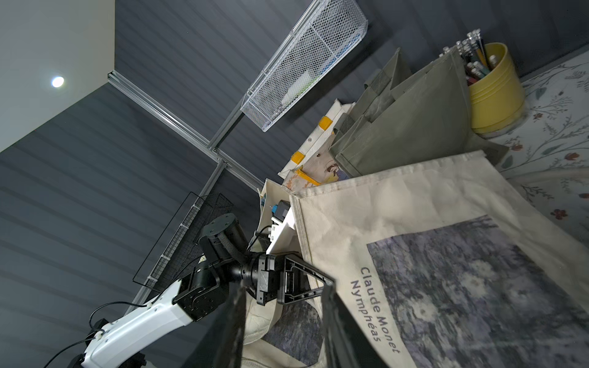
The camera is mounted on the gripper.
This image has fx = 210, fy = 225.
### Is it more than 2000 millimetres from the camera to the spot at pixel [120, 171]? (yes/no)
No

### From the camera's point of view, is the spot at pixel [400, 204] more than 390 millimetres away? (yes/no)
No

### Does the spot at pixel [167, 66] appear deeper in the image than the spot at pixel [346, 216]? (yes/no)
Yes

